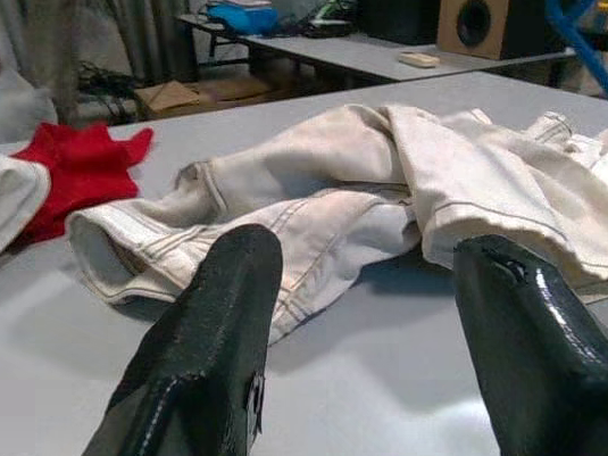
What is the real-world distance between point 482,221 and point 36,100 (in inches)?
44.36

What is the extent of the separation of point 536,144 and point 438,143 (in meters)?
0.122

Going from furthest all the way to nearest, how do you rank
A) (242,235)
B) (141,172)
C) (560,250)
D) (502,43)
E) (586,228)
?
1. (502,43)
2. (141,172)
3. (586,228)
4. (560,250)
5. (242,235)

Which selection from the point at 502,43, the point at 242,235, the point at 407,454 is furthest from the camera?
the point at 502,43

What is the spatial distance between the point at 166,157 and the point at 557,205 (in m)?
0.418

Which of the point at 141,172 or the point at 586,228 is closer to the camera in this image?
the point at 586,228

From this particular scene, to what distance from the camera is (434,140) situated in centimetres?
32.2

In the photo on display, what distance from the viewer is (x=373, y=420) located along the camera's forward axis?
0.246 metres

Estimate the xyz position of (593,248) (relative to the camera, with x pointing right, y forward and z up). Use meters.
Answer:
(0.214, 0.328, -0.015)

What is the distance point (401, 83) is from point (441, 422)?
746 millimetres

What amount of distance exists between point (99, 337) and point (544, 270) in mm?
289

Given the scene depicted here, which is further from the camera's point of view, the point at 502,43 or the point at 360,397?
the point at 502,43

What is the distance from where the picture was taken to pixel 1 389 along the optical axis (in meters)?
0.268

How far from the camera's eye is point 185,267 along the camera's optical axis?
0.909 ft

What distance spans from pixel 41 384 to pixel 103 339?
1.60 inches

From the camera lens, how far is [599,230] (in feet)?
1.170

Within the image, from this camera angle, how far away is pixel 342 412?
9.87 inches

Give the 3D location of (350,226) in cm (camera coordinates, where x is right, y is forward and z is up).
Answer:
(2.9, 28.6, 0.0)

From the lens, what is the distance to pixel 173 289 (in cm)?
27.6

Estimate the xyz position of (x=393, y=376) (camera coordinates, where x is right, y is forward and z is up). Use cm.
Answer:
(5.3, 26.9, -8.7)

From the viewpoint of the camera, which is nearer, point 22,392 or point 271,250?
point 271,250

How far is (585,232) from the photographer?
348 millimetres

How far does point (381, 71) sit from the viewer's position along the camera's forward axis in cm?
96.8
